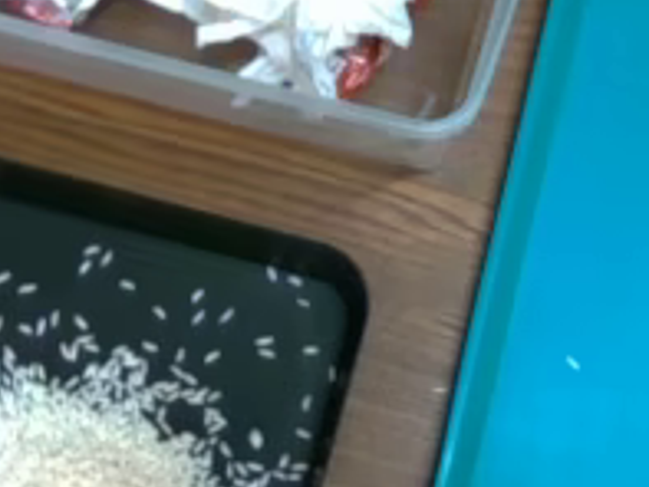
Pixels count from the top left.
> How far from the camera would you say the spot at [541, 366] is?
It's 45.5cm away.
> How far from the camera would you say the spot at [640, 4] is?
It's 48.2cm away.
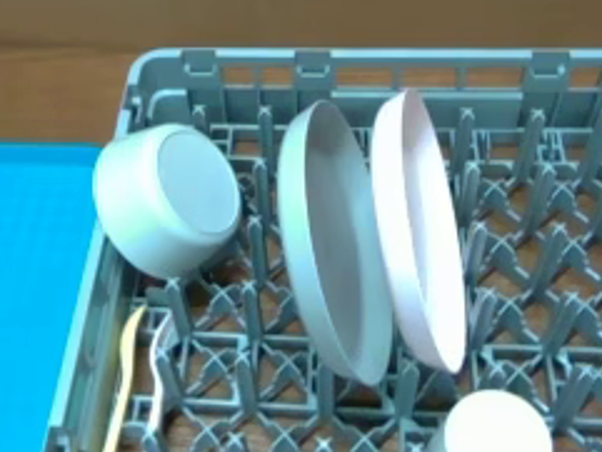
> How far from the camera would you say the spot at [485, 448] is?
It's 46.3cm away.
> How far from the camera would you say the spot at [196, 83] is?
It's 67.4cm away.
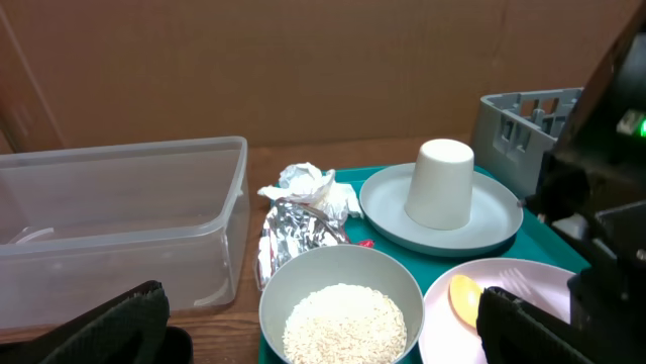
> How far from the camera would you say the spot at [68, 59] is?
It's 54.5cm away.
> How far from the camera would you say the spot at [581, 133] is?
It's 11.9cm away.
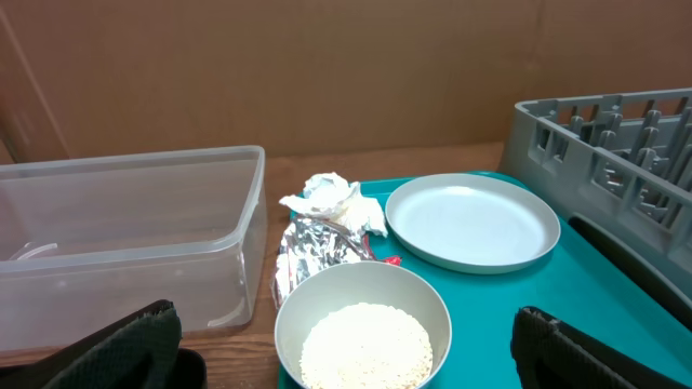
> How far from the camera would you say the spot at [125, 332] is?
It's 7.3cm away.
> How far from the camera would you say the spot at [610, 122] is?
It's 50.4cm away.
